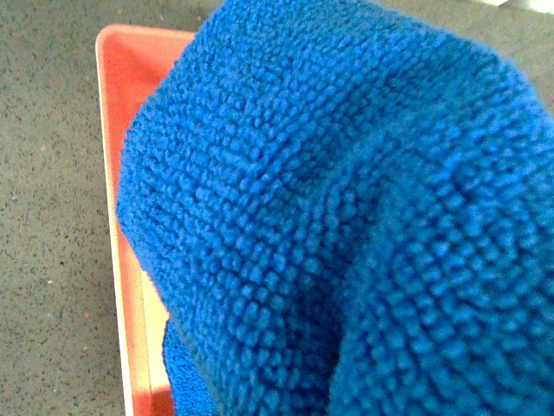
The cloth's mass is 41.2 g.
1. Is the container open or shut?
The container is open at the top.
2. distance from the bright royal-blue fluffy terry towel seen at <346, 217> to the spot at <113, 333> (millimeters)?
273 mm
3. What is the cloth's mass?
The cloth's mass is 41.2 g.
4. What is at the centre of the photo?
It is a fluffy piece of cloth that looks like a towel.
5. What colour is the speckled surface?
The speckled surface is grey.
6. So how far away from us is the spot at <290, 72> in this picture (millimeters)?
71 mm
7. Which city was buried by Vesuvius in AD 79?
Pompeii
